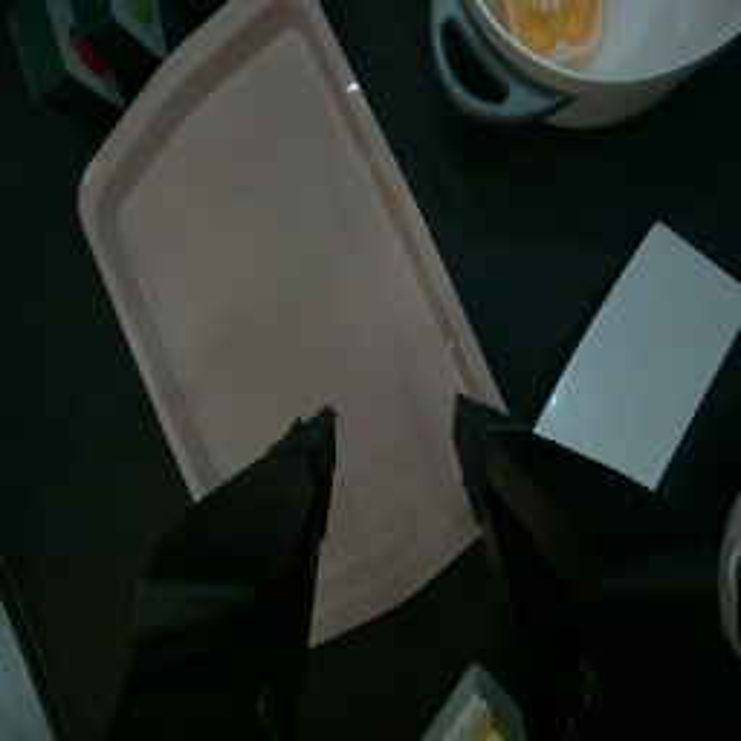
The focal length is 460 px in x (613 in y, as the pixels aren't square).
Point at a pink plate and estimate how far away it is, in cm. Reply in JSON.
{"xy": [250, 290], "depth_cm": 24.4}
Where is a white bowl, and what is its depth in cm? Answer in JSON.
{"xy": [652, 50], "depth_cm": 19.6}
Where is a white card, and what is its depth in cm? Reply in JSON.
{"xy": [652, 348], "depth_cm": 19.9}
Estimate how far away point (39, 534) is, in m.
0.28
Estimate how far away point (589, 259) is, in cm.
20.7
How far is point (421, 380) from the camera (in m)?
0.22
